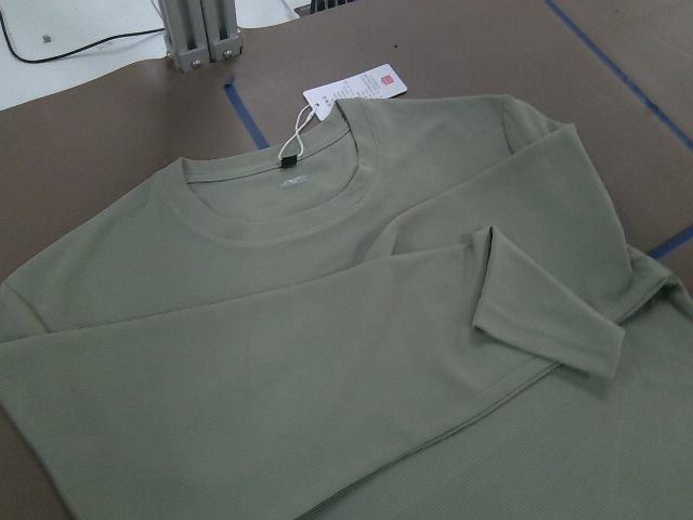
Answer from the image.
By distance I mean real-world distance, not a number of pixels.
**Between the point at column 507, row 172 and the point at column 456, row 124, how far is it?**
Roughly 71 mm in a straight line.

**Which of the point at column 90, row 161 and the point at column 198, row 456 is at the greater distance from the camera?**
That would be the point at column 90, row 161.

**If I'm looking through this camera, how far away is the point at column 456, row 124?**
Estimated at 498 mm.

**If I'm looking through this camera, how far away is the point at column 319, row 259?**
Close to 420 mm.

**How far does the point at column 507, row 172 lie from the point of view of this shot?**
Somewhere near 477 mm.

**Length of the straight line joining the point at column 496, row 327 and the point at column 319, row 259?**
~153 mm

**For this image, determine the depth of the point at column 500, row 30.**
Somewhere near 566 mm.

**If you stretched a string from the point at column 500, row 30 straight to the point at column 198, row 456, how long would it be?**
Roughly 529 mm in a straight line.

